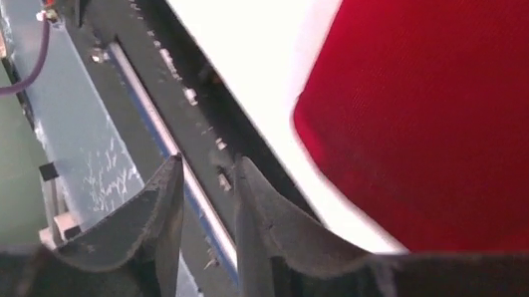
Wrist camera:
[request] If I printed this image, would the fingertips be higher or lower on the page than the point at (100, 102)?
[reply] lower
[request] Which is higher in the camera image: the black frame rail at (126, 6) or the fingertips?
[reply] the black frame rail at (126, 6)
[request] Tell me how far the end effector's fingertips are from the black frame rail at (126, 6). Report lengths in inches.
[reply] about 5.5 inches
